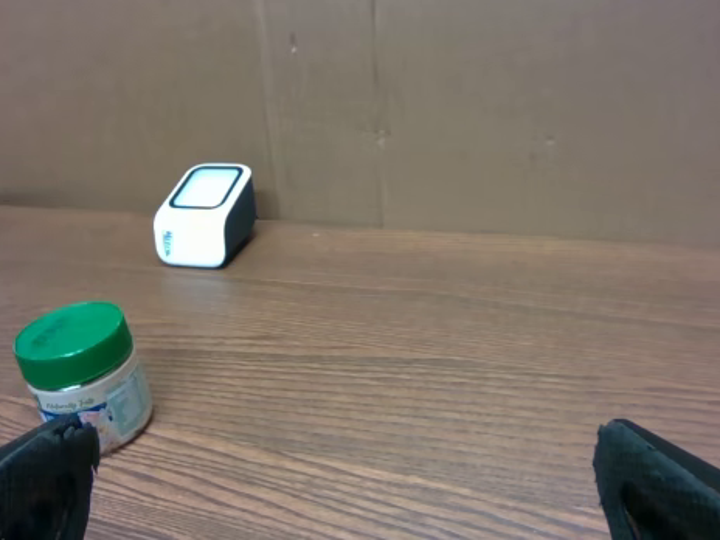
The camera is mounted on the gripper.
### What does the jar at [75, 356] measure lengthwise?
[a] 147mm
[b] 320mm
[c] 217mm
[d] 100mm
d

